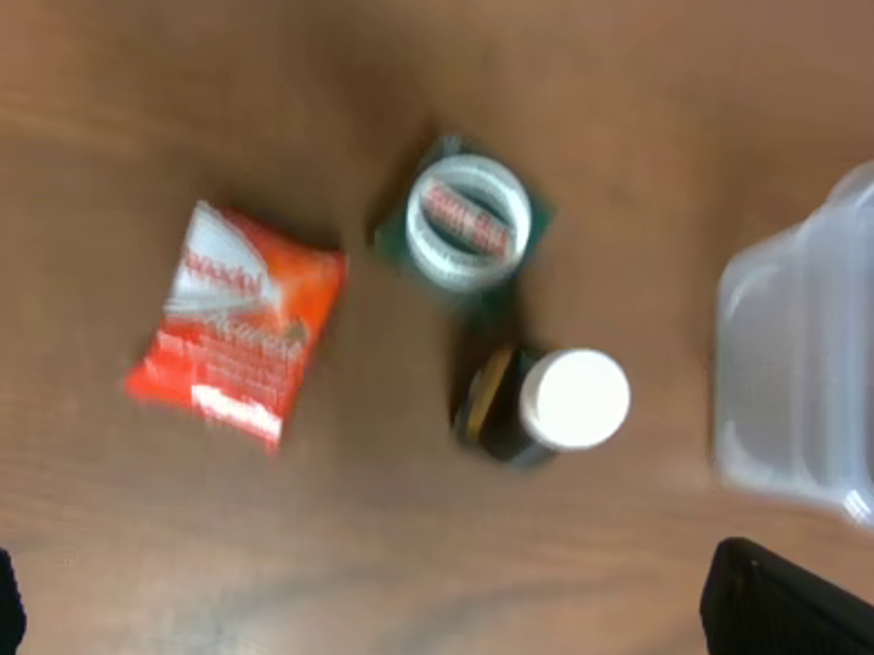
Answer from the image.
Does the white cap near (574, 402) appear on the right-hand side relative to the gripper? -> Yes
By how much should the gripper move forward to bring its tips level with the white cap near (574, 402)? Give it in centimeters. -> 12.6 cm
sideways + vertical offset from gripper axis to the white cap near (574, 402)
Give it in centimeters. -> Right: 7.5 cm, down: 5.2 cm
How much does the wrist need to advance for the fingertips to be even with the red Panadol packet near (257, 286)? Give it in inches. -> 8.2 in
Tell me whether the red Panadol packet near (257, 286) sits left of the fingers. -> Yes
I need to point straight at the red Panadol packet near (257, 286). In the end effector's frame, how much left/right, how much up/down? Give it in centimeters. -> Left: 3.5 cm, down: 4.7 cm
